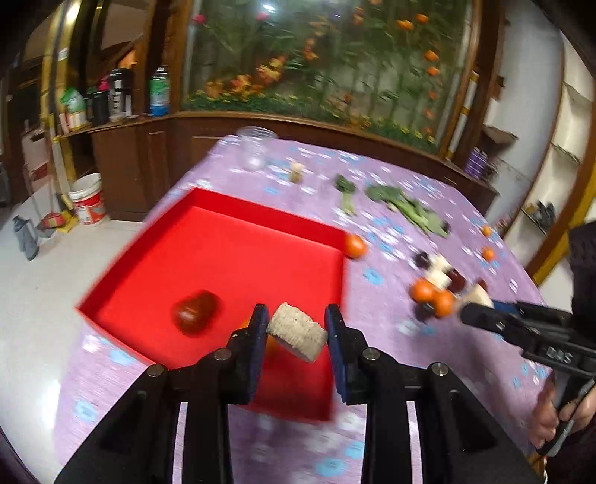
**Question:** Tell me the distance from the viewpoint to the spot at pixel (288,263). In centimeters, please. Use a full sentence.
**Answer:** Looking through the camera, the spot at pixel (288,263) is about 28 cm away.

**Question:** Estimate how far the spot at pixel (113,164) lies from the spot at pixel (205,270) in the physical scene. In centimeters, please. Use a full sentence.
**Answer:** From the spot at pixel (205,270) to the spot at pixel (113,164) it is 148 cm.

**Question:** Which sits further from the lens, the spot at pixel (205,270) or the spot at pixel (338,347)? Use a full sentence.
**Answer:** Of the pair the spot at pixel (338,347) and the spot at pixel (205,270), the one farther out is the spot at pixel (205,270).

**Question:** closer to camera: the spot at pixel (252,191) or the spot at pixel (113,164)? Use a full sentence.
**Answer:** When the spot at pixel (252,191) and the spot at pixel (113,164) are compared by distance to the camera, the closer is the spot at pixel (252,191).

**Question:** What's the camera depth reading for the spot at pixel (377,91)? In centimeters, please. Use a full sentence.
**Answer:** The camera is separated from the spot at pixel (377,91) by 110 cm.

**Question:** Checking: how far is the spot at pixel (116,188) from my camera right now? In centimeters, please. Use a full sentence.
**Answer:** In camera coordinates, the spot at pixel (116,188) has a depth of 117 cm.

